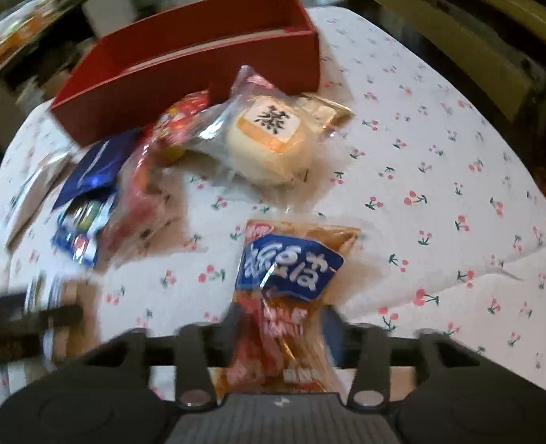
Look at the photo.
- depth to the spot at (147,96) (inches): 9.7
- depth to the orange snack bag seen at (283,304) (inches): 5.2
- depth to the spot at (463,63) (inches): 11.3
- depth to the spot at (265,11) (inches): 13.0
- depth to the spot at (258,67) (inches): 9.3
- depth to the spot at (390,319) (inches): 6.4
